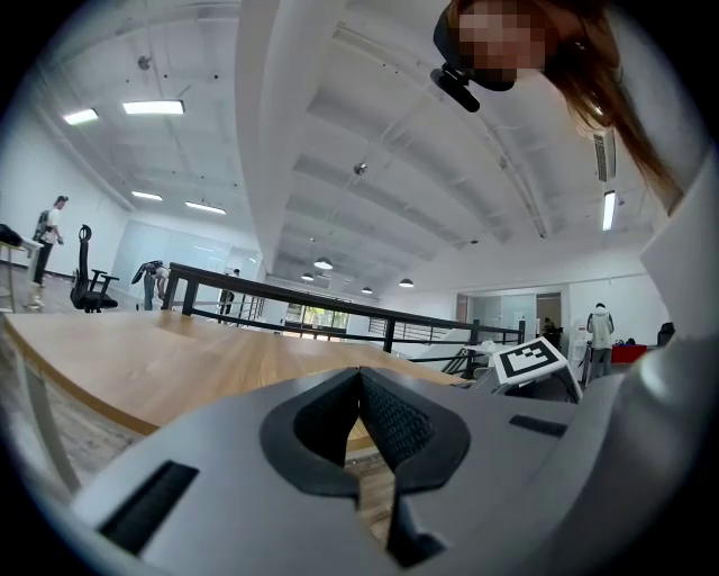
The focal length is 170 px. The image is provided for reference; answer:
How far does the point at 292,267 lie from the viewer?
648.5cm

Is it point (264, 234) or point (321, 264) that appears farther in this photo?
point (321, 264)

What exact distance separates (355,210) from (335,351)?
4.402m

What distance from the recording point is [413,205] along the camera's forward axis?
4.003 metres

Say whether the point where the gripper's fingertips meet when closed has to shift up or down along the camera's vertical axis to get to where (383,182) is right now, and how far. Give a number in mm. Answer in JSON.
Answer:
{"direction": "up", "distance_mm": 2352}

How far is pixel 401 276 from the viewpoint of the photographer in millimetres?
6961

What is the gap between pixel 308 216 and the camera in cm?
470.0

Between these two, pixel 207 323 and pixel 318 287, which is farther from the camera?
pixel 318 287

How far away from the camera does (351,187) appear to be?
11.751 ft

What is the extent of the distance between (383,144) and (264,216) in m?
2.471

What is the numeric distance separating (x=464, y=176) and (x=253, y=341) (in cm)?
408.2

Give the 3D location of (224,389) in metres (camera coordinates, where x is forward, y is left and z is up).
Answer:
(0.229, 0.242, -0.186)

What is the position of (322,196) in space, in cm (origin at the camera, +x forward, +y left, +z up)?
(401.3, 92.3, 229.7)

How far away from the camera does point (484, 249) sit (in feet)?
17.048

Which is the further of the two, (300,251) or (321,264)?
(300,251)

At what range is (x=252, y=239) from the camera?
496.9 centimetres

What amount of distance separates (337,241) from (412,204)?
2974mm

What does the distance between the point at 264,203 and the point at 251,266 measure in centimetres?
338.5

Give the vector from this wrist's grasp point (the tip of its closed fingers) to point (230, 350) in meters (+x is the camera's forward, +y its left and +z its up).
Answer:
(0.329, 0.409, -0.149)

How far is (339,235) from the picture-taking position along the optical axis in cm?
563.7

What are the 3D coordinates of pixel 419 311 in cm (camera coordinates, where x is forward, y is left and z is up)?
(635.5, -235.2, -98.0)

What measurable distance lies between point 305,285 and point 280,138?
18.641 ft

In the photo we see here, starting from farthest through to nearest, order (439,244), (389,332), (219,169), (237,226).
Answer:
(439,244), (237,226), (219,169), (389,332)

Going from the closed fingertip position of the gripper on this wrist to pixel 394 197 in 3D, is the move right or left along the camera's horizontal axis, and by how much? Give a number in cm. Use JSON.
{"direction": "right", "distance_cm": 87.0}

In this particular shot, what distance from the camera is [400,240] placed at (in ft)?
18.720

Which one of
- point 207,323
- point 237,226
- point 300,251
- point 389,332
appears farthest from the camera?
point 300,251

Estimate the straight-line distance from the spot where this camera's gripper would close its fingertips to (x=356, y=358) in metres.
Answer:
0.633
